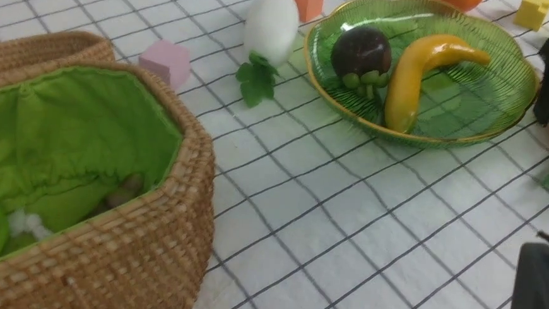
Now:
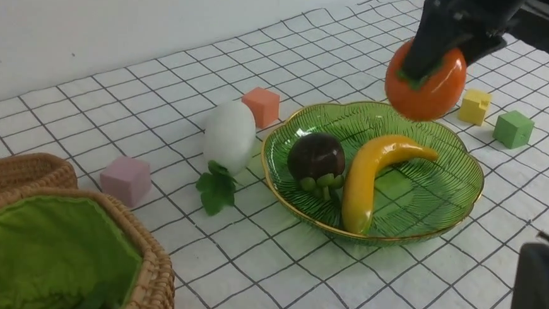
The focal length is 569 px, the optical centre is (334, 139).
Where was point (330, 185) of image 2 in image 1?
[374, 83]
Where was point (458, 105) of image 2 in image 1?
[515, 8]
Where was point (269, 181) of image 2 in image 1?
[312, 75]
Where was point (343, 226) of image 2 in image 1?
[386, 125]
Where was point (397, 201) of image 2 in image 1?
[443, 105]
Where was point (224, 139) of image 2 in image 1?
[266, 30]
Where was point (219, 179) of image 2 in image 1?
[259, 71]
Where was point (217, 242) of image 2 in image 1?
[256, 134]
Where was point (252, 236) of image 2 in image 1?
[291, 130]
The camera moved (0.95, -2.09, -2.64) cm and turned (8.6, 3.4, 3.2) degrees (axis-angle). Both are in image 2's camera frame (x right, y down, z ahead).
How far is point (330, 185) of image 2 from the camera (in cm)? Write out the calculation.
In image 1: (374, 83)
Lens distortion: small
Corrected for the turn = (374, 83) rotated by (-8.6, -3.4, -3.2) degrees = (339, 167)
Parallax in y = 167 - 185 = -18 px
Pixels from centre = 167 - 139 = 28 px
Depth = (focal length * move down - pixels from centre * move ahead) / parallax = (569 * (-2.09) - 28 * (-2.64)) / (-18) = (-1189.21 - (-73.92)) / (-18) = -1115.29 / (-18) = 62.0 cm
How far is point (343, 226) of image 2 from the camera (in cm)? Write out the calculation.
In image 1: (386, 125)
Lens distortion: small
Corrected for the turn = (386, 125) rotated by (-8.6, -3.4, -3.2) degrees = (354, 209)
Parallax in y = 209 - 226 = -17 px
Pixels from centre = 209 - 139 = 70 px
Depth = (focal length * move down - pixels from centre * move ahead) / parallax = (569 * (-2.09) - 70 * (-2.64)) / (-17) = (-1189.21 - (-184.8)) / (-17) = -1004.41 / (-17) = 59.1 cm
